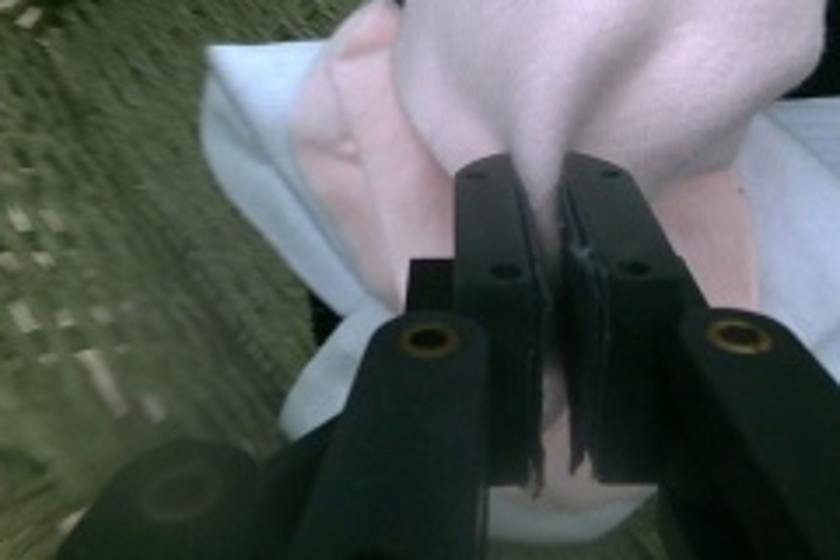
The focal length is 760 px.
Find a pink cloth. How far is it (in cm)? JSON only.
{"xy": [607, 26], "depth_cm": 11.3}
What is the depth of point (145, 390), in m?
0.161
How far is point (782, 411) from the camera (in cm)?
6.1
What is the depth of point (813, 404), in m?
0.061
